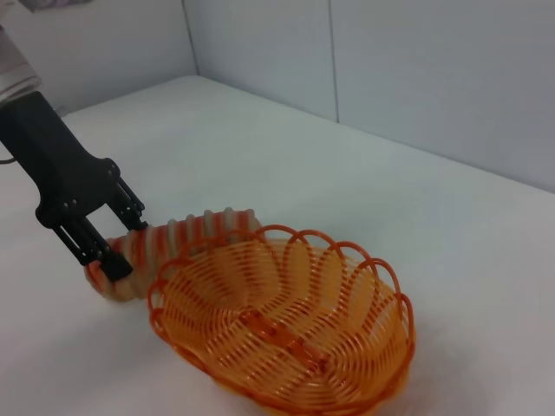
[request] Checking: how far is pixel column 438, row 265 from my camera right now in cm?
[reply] 41.2 centimeters
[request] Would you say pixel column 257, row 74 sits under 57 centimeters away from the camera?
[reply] No
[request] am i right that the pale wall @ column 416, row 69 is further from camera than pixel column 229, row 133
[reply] No
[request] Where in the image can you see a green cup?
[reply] I can't see the green cup here.
